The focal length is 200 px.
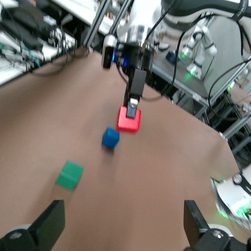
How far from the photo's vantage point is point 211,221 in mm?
736

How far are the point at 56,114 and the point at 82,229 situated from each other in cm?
40.7

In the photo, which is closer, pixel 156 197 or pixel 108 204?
pixel 108 204

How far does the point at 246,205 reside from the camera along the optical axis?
0.79 m

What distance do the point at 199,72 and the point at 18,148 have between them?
7.793 feet

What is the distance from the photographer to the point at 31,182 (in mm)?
512

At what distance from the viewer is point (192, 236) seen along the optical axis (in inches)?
4.77

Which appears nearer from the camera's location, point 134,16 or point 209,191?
point 134,16

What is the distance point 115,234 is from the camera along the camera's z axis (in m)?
0.52

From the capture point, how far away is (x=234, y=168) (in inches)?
46.49

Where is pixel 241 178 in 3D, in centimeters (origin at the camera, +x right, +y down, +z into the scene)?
(49.4, 22.5, 82.3)

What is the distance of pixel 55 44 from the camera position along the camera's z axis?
1134mm

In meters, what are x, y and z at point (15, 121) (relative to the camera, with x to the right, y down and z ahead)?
(-0.330, -0.013, 0.626)

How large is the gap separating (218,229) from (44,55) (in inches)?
42.05

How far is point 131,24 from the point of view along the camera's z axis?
1.823ft

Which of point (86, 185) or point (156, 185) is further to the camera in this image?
point (156, 185)

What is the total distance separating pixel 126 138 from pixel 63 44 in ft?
2.40
